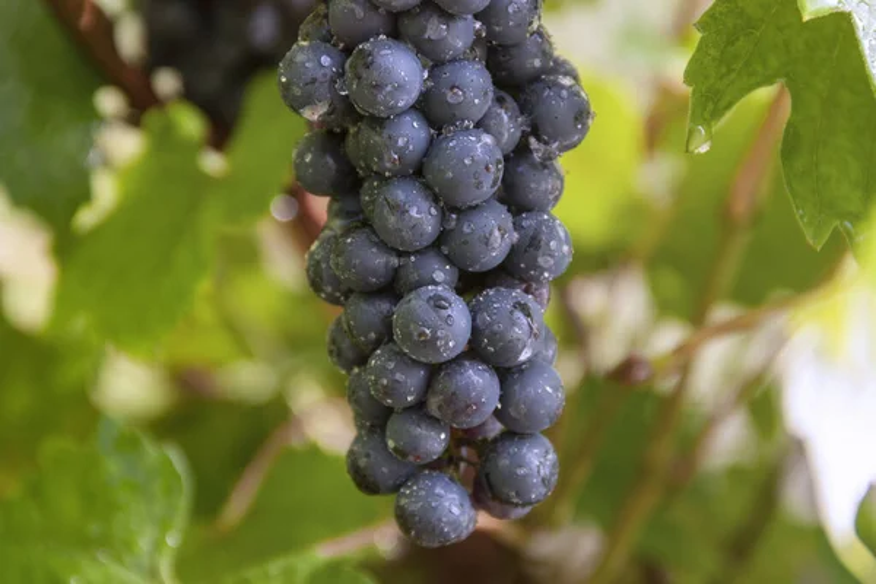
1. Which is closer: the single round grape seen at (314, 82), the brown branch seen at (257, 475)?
In the comparison between the single round grape seen at (314, 82) and the brown branch seen at (257, 475), the closer to the camera is the single round grape.
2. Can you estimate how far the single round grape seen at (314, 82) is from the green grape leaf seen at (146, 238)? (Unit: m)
Between the green grape leaf seen at (146, 238) and the single round grape seen at (314, 82), the distance is 0.12 m.
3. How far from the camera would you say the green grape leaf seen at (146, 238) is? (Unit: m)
The distance from the camera to the green grape leaf seen at (146, 238) comes out to 0.35 m.
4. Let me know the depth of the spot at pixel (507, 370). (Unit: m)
From the look of it, the spot at pixel (507, 370) is 0.25 m from the camera.
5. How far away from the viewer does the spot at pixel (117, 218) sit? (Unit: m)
Measured from the camera, the spot at pixel (117, 218) is 0.35 m away.
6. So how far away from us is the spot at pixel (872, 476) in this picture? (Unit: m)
The spot at pixel (872, 476) sits 0.28 m from the camera.
